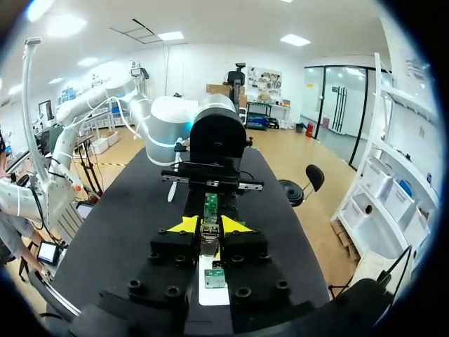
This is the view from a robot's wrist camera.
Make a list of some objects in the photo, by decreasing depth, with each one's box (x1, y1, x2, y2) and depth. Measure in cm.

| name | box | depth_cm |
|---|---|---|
| red fire extinguisher | [306, 122, 314, 138] | 370.9 |
| cardboard box | [206, 84, 245, 96] | 353.7 |
| cardboard box | [239, 94, 248, 108] | 340.1 |
| white plastic bin | [105, 131, 119, 147] | 283.0 |
| white plastic bin | [92, 138, 109, 155] | 240.2 |
| black stool | [278, 164, 325, 207] | 109.6 |

